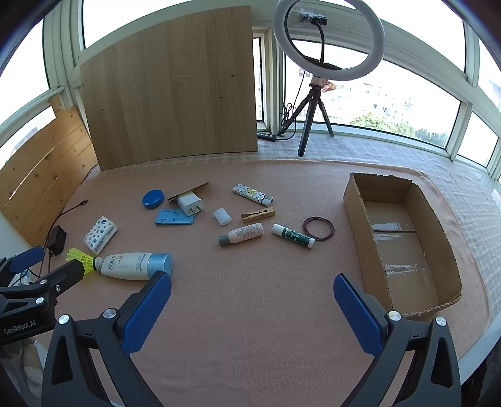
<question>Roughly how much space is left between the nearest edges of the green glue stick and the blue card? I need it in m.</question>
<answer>0.141 metres</answer>
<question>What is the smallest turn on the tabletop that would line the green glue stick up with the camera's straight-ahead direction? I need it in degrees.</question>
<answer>56°</answer>
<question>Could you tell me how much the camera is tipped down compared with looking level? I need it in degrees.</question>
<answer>45°</answer>
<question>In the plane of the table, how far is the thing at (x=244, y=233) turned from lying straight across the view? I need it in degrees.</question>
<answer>18°</answer>
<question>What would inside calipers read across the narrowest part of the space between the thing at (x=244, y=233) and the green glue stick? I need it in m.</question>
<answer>0.018 metres</answer>
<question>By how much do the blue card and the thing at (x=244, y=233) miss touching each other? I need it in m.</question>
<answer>0.070 metres</answer>
